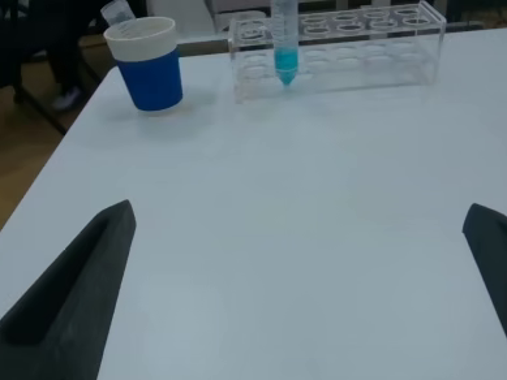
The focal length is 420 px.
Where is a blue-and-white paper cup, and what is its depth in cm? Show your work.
Location: (141, 39)
Edges: (120, 69), (178, 59)
Span in the image = sqrt((178 - 120)**2 + (69 - 59)**2) = 59 px
Physical span ~ 6.4 cm
Depth = focal length * physical span / span in the image = 420 * 6.4 / 59 = 45.6 cm
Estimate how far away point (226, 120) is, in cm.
47.2
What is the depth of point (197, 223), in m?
0.348
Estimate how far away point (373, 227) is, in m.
0.327
